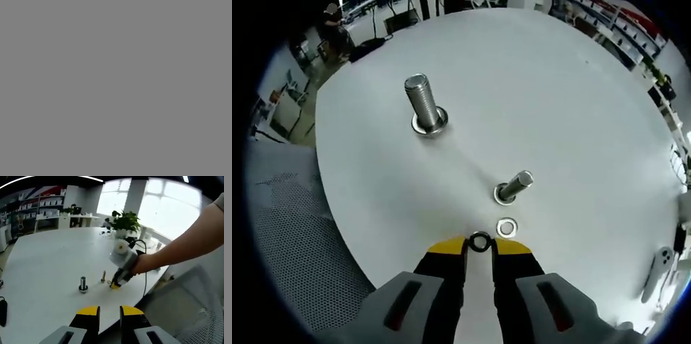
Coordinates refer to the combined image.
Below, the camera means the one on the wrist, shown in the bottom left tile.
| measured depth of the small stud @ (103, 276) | 37 centimeters |
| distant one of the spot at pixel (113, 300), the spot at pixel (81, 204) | the spot at pixel (81, 204) |
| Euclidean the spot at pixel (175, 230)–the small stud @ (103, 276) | 259 centimeters |
